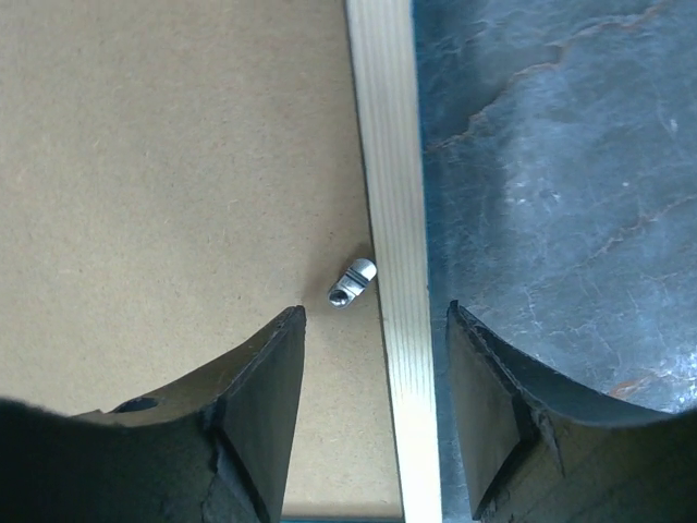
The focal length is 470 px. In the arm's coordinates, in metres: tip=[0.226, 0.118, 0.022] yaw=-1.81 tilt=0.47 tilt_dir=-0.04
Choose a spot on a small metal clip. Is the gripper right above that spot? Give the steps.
Small metal clip: at (357, 277)
Spot straight below the gripper: (376, 306)
Gap right in the image ≈ -0.007 m
Gap up in the image ≈ 0.011 m
Image right, in the arm's axes = (cos(yaw), sin(yaw)) = (cos(-1.81), sin(-1.81)) = (-0.237, -0.972)
Image up, in the arm's axes = (-sin(yaw), cos(yaw)) = (0.972, -0.237)
Move = gap right × image right + gap up × image up = -0.007 × (-0.237, -0.972) + 0.011 × (0.972, -0.237) = (0.012, 0.004) m
New position = tip + move = (0.226, 0.118) + (0.012, 0.004) = (0.238, 0.122) m
Distance to move = √(0.012² + 0.004²) = 0.013 m
Lined up (within 0.02 m)? 0.013 < 0.02, so yes
